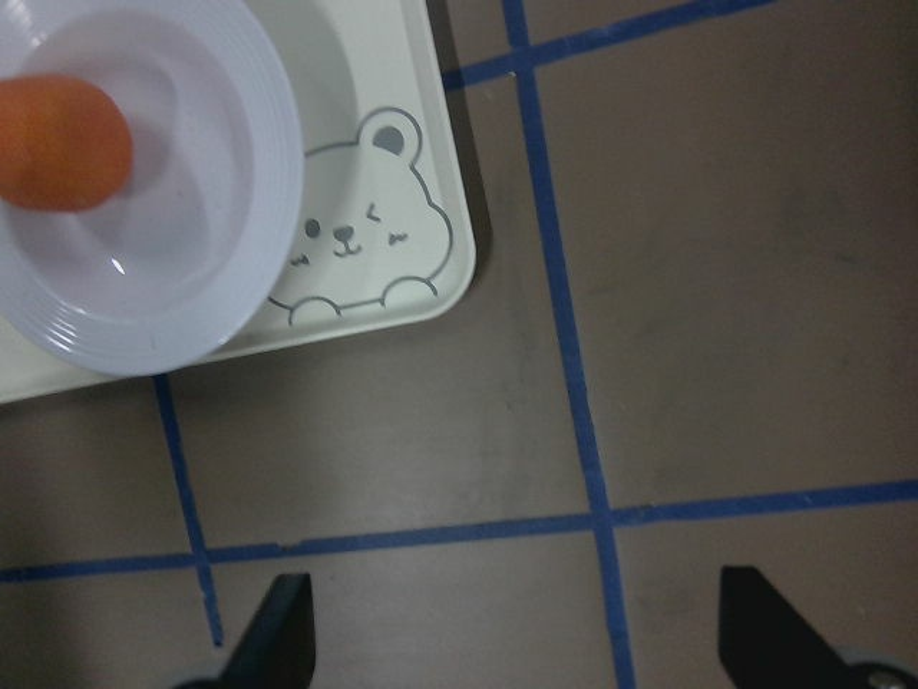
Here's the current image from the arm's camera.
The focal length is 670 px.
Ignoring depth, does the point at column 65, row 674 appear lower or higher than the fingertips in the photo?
lower

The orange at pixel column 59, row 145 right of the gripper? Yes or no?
no

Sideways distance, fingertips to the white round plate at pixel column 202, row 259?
157 mm to the left

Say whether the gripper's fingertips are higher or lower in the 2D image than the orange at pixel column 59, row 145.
lower

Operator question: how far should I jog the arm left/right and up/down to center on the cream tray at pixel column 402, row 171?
44 mm to the left; 127 mm up

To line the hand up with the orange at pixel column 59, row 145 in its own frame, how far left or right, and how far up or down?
208 mm to the left; 135 mm up

